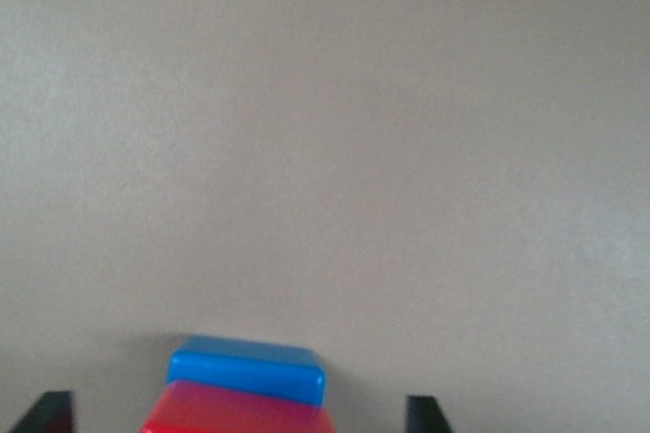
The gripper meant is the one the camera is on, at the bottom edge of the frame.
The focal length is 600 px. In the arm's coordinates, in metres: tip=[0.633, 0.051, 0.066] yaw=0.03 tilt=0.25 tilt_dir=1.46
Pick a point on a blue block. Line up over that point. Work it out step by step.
Blue block: at (272, 370)
Where the gripper would land: (245, 413)
Gap right in the image ≈ 0.008 m
Gap up in the image ≈ 0.008 m
Image right, in the arm's axes = (cos(yaw), sin(yaw)) = (cos(0.03), sin(0.03)) = (1.000, 0.030)
Image up, in the arm's axes = (-sin(yaw), cos(yaw)) = (-0.030, 1.000)
Move = gap right * image right + gap up * image up = 0.008 * (1.000, 0.030) + 0.008 * (-0.030, 1.000) = (0.008, 0.008) m
Target = tip + move = (0.633, 0.051) + (0.008, 0.008) = (0.641, 0.059) m
Length of the move = sqrt(0.008^2 + 0.008^2) = 0.011 m
Lined up before moving (within 0.02 m)? 0.011 < 0.02, so yes
